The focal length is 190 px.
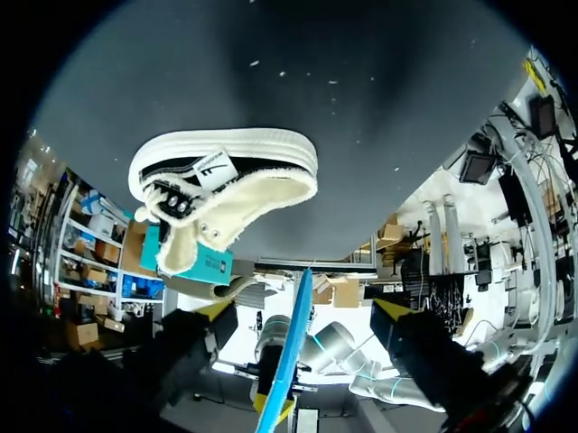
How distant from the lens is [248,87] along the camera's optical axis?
11.7 cm

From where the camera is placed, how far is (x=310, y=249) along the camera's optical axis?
0.623 metres

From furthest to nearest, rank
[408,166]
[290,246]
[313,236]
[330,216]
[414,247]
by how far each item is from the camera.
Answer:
[414,247]
[290,246]
[313,236]
[330,216]
[408,166]

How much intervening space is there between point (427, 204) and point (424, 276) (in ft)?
3.357

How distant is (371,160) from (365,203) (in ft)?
0.365

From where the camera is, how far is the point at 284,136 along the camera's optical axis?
163 millimetres

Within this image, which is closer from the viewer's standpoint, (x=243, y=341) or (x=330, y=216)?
(x=330, y=216)

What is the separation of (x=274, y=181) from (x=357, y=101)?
0.426 ft

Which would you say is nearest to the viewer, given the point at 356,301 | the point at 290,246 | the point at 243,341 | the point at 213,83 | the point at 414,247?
the point at 213,83

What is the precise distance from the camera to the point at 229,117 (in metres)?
0.148

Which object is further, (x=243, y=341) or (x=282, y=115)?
(x=243, y=341)

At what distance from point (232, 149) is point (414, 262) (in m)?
2.587

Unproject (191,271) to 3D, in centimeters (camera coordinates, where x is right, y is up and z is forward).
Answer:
(-30.9, -11.6, 46.4)

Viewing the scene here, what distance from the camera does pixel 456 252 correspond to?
1351 mm

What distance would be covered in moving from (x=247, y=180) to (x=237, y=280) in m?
2.331

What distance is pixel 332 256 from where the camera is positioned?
2.371 feet

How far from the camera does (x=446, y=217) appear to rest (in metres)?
1.512

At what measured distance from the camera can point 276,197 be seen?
21.1 cm

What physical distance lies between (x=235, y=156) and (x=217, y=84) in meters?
0.071

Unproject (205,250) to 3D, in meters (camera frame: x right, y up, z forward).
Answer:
(-0.304, -0.064, 0.545)

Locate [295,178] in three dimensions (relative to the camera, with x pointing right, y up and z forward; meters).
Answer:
(-0.005, 0.047, 0.168)

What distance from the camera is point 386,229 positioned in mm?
1820

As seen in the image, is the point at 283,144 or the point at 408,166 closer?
the point at 283,144
